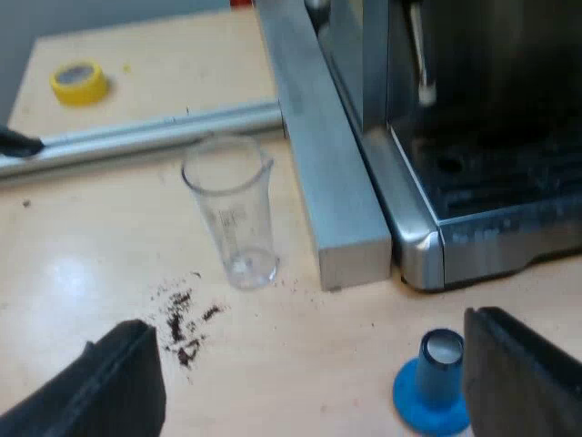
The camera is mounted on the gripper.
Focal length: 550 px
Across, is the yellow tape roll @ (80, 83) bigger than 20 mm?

yes

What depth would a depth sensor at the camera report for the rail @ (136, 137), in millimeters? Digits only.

506

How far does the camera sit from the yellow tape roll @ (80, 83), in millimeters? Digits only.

590

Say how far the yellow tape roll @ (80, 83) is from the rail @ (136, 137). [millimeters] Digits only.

138

